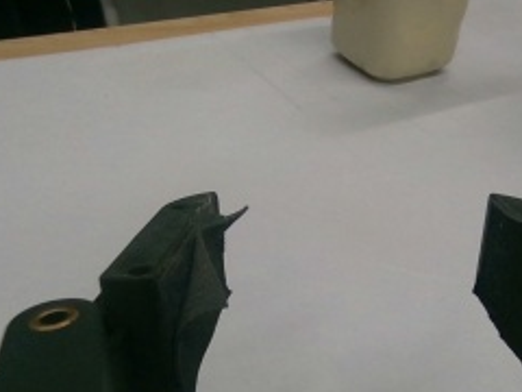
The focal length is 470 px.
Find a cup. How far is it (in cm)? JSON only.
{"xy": [399, 38], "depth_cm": 32.9}
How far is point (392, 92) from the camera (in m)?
0.349
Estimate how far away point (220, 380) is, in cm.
17.1
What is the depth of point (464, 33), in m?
0.451
